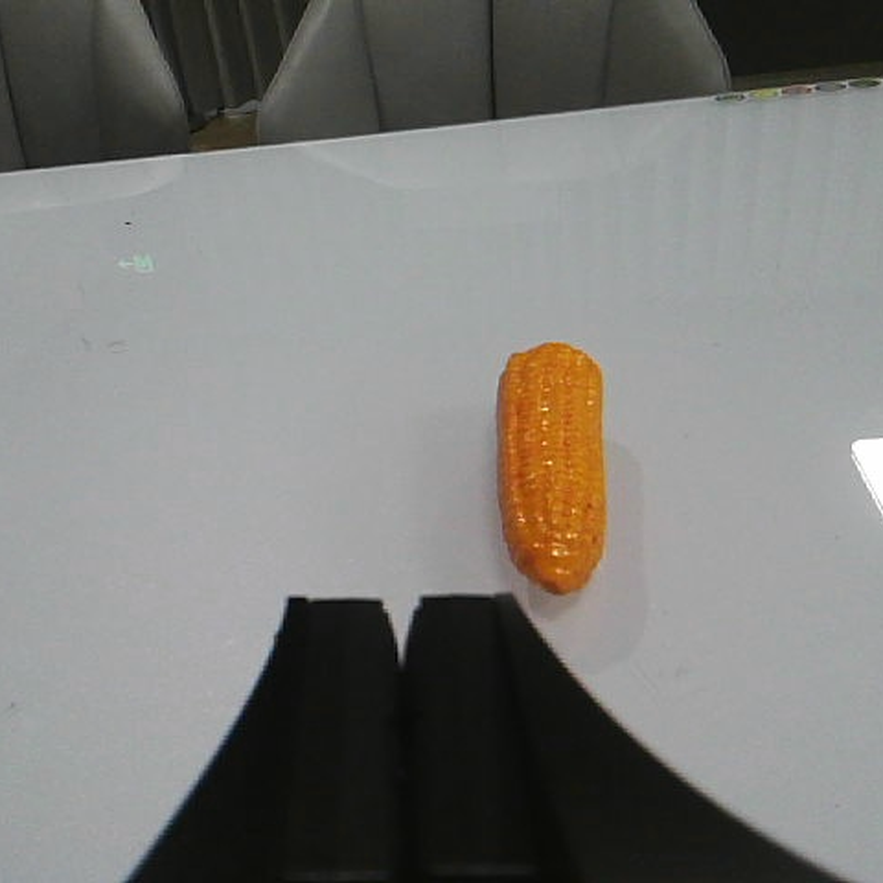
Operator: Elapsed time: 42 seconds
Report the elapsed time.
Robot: 42 seconds
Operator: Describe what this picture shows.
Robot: An orange-yellow ear of corn lies on a glossy white table in front of a dark gripper, with grey chairs in the background.
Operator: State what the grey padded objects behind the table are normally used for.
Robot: Sitting on.
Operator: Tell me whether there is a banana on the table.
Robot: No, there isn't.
